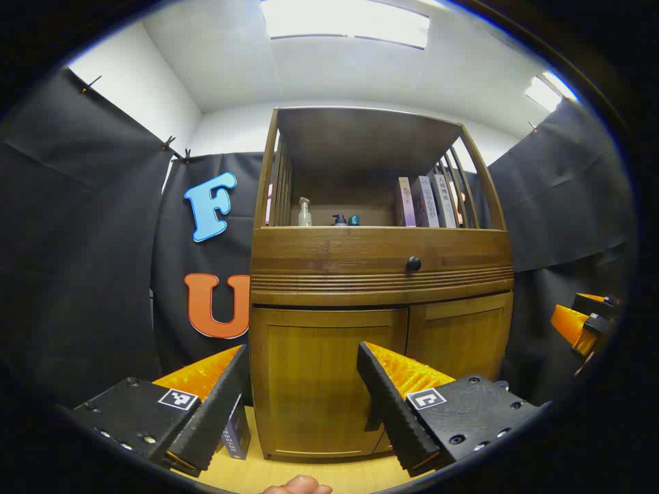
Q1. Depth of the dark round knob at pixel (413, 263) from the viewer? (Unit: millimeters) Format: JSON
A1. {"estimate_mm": 348}

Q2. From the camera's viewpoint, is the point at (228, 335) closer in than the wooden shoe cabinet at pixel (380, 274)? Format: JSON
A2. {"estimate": false}

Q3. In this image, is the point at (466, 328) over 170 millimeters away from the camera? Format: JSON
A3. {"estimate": true}

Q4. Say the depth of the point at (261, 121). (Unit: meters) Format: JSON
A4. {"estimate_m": 1.45}

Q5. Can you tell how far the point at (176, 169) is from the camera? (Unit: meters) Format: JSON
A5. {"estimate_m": 0.84}

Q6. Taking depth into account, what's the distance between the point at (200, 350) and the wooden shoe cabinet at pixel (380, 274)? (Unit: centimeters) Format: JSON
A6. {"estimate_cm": 79}

